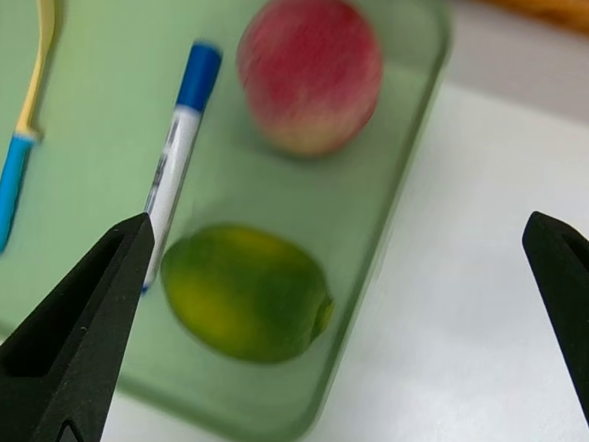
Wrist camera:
Which of the lime or the peach has the larger y coordinate if y increases downward in the image?
the lime
If the photo were rotated 90 degrees clockwise, which would be further left: the peach or the lime?
the lime
